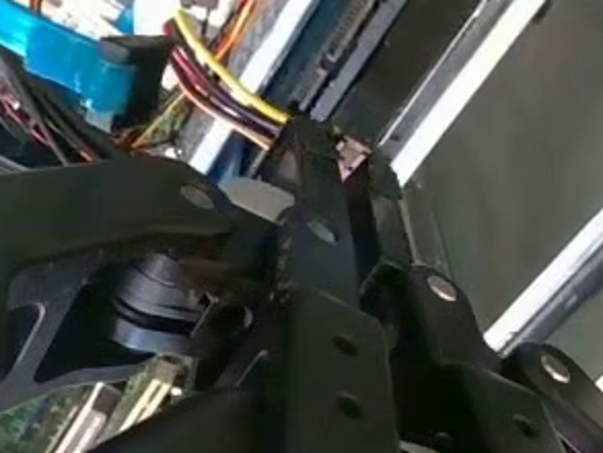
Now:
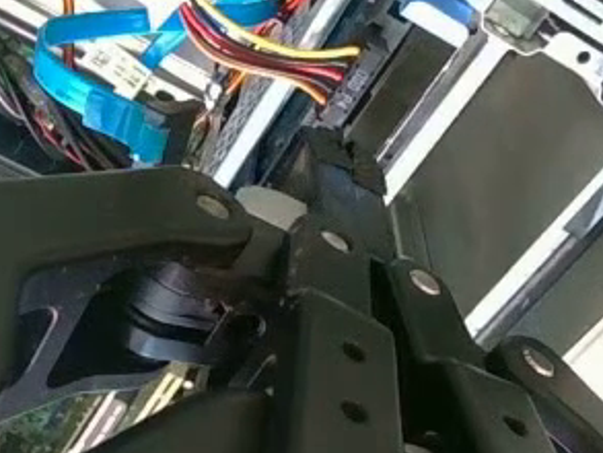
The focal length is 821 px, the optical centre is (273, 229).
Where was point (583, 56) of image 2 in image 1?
out of view
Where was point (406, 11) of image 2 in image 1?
out of view
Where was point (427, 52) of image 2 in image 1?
out of view
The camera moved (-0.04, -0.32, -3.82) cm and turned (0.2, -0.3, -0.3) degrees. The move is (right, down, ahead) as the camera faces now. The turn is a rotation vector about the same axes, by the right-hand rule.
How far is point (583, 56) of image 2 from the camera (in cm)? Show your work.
Same point in image 1: out of view, so can't triangulate
Depth ~ 19.5 cm
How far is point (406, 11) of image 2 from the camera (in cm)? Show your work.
Same point in image 1: out of view, so can't triangulate
Depth ~ 18.7 cm
